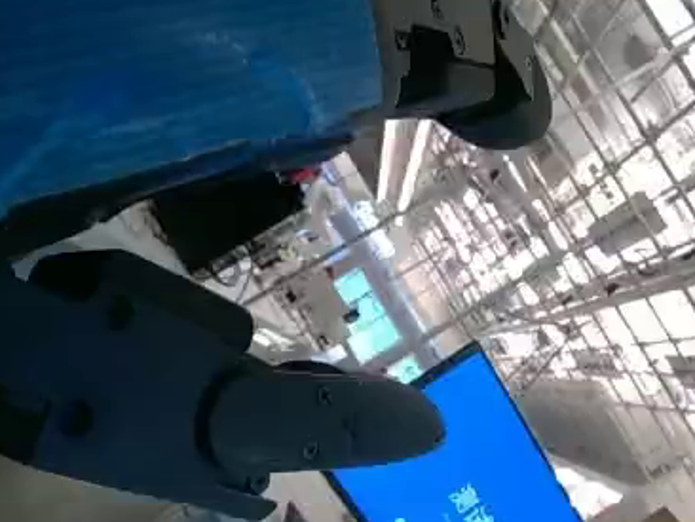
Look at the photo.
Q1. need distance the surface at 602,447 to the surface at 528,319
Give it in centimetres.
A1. 118.7 centimetres

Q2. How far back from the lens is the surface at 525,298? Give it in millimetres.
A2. 5917 millimetres

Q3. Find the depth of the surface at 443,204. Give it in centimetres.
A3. 578.1 centimetres

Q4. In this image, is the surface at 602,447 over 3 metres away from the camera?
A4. yes

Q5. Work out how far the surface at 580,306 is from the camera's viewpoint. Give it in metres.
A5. 5.983 metres

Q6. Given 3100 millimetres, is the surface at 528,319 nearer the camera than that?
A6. no

